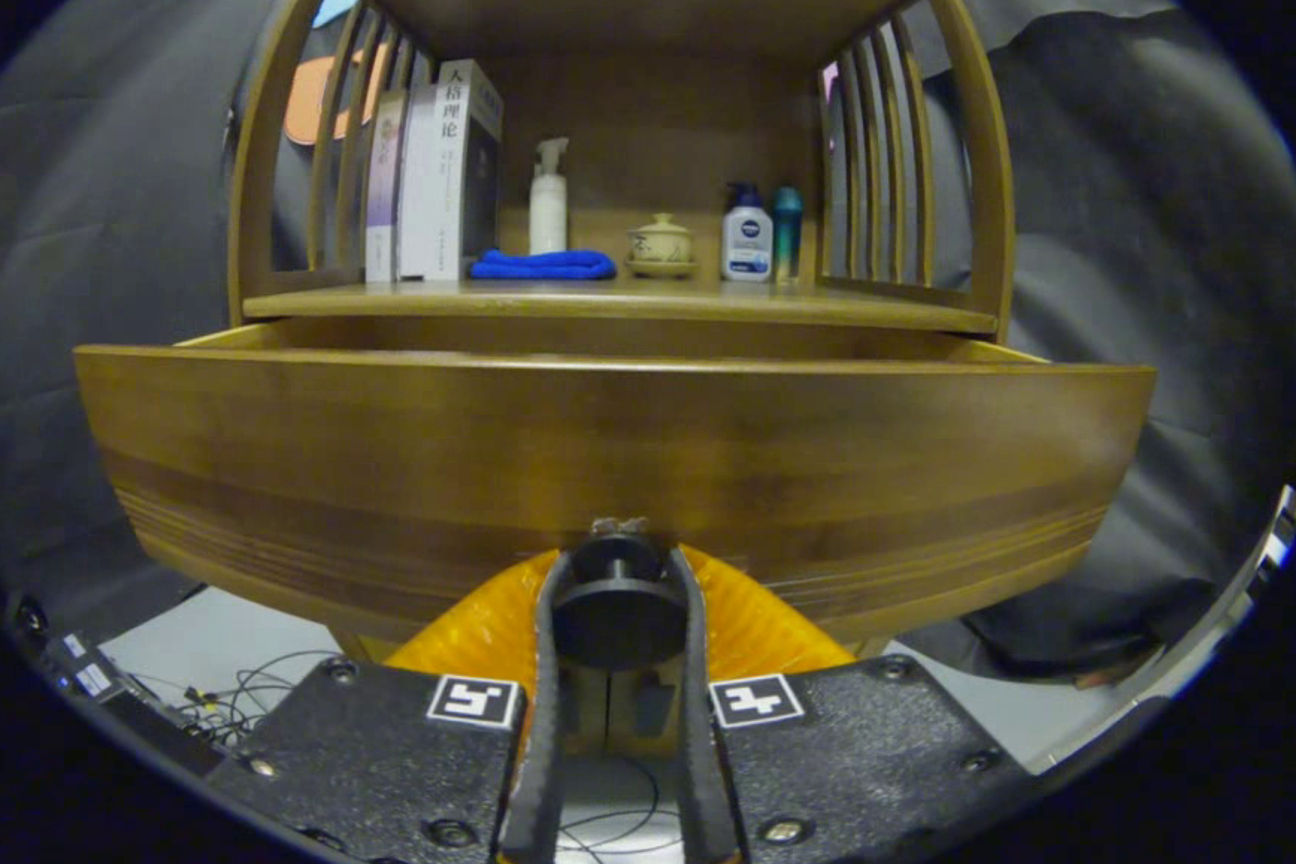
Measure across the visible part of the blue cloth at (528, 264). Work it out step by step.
True span ~ 13.7 cm
Edges: (475, 264), (614, 264)
Apparent span = 614 - 475 = 139 px
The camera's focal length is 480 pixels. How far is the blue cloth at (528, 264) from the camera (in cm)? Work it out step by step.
Distance = focal length * true span / apparent span = 480 * 13.7 / 139 = 47.3 cm
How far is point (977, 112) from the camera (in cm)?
22.3
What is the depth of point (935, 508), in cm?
15.0
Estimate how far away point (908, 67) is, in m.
0.293
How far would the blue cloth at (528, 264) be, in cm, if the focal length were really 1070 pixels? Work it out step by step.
Distance = focal length * true span / apparent span = 1070 * 13.7 / 139 = 105.5 cm
